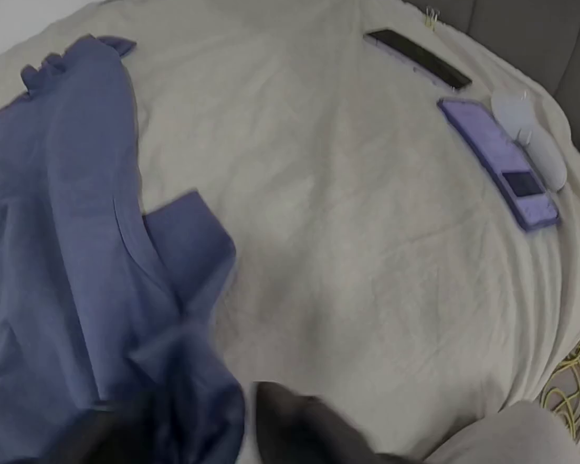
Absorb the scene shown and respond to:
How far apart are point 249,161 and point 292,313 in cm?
11.8

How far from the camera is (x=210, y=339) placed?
14.9 centimetres

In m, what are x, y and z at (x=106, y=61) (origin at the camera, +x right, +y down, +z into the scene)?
(-0.191, -0.202, 0.258)

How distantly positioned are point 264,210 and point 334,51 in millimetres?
257

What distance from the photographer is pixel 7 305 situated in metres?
0.136

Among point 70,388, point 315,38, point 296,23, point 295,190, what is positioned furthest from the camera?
point 296,23

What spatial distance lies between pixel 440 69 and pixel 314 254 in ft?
1.110

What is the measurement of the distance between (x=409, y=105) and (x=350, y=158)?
0.391 feet

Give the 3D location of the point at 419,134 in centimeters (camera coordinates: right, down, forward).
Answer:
(12.4, -9.0, 26.0)

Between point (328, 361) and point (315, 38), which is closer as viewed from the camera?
point (328, 361)

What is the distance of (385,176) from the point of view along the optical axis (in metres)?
0.226

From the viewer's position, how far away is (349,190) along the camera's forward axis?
21.4 cm

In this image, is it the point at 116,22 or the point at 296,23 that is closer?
the point at 296,23

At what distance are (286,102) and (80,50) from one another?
0.275m

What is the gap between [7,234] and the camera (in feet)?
0.530

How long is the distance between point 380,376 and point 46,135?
0.338 m

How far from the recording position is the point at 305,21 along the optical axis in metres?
0.375

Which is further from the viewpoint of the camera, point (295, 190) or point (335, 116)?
point (335, 116)

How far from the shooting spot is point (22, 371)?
12.0 centimetres

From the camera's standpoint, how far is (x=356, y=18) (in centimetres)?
39.5

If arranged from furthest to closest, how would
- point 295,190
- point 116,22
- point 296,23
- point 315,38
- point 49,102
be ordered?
point 116,22
point 296,23
point 315,38
point 49,102
point 295,190

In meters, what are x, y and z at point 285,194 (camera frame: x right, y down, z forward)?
(-0.002, -0.026, 0.207)

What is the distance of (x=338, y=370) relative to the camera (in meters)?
0.153
